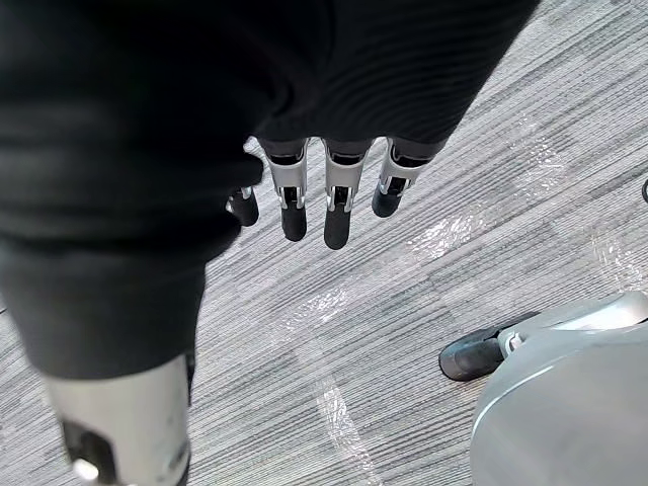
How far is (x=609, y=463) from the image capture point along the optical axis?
0.458 feet

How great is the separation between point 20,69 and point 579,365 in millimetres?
218

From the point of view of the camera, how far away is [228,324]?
2.262 feet

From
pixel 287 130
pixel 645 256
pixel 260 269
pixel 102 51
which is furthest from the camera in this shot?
pixel 260 269

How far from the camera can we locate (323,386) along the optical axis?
1.929ft

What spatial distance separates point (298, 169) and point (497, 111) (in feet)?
1.902

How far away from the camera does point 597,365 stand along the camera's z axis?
0.483 feet

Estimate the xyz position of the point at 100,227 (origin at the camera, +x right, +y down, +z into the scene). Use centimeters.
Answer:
(-3.0, -0.4, 4.2)

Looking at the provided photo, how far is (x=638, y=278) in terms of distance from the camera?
44.1cm

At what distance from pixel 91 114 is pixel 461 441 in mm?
620

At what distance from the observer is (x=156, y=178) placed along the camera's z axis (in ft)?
0.139

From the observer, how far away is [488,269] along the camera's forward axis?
515 mm

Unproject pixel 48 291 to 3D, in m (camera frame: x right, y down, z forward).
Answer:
(-0.039, 0.006, 0.044)

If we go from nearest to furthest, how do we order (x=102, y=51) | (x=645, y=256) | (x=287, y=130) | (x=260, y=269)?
(x=102, y=51), (x=287, y=130), (x=645, y=256), (x=260, y=269)

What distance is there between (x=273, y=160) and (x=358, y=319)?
19.33 inches

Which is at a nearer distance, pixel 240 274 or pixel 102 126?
pixel 102 126

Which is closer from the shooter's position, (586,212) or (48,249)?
(48,249)

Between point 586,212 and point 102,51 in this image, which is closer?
point 102,51

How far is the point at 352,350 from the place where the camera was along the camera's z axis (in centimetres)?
57.5

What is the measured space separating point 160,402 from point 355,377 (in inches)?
22.00

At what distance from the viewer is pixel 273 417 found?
619mm

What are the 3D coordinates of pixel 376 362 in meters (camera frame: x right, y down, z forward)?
(0.110, 0.201, 0.557)

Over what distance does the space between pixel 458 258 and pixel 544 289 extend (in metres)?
0.133
